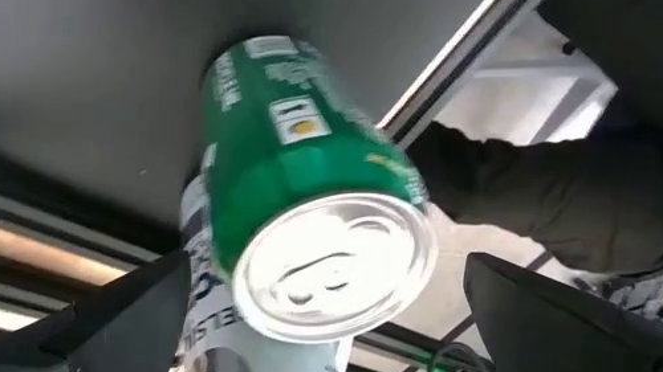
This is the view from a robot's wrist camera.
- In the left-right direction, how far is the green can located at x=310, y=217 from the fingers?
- left 0.5 centimeters
